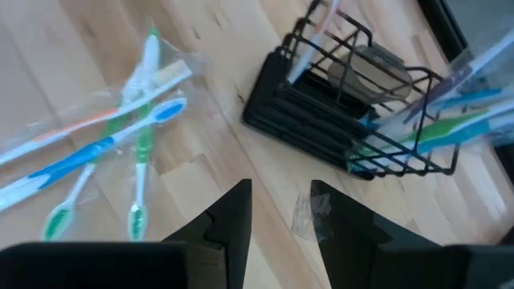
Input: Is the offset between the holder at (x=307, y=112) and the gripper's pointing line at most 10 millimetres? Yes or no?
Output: no
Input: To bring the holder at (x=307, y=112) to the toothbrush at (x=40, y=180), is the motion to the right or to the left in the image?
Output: left
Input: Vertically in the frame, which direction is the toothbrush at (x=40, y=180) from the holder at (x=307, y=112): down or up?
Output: down
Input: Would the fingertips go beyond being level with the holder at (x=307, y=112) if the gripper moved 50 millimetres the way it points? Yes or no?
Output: no
